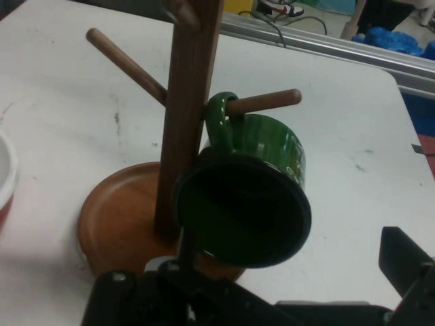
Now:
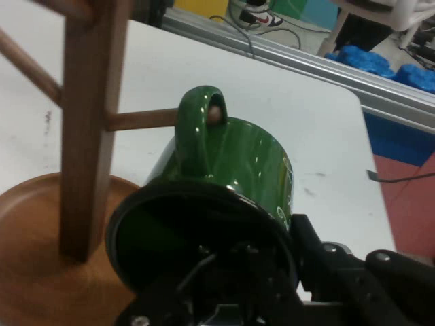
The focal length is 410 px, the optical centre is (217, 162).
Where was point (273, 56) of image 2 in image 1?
[304, 44]
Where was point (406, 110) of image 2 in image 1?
out of view
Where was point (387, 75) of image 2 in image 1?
[416, 53]
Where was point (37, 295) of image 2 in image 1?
[141, 267]
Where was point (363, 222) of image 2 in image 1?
[413, 192]
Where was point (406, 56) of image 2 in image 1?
[428, 32]
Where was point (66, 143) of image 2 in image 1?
[167, 133]
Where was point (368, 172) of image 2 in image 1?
[413, 146]
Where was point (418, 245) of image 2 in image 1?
out of view
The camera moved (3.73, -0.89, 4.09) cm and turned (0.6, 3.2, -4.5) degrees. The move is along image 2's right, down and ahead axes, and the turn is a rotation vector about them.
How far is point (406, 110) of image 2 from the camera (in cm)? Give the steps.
Same point in image 1: out of view, so can't triangulate
Estimated depth: about 87.8 cm
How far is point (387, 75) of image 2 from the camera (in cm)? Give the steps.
Same point in image 1: (416, 53)
Lens distortion: small
With the camera's turn undone = (416, 53) rotated by (-0.6, -3.2, 4.5) degrees = (395, 75)
Disparity in x = 395 - 387 = 8 px, too small to triangulate
Estimated depth: about 93.9 cm
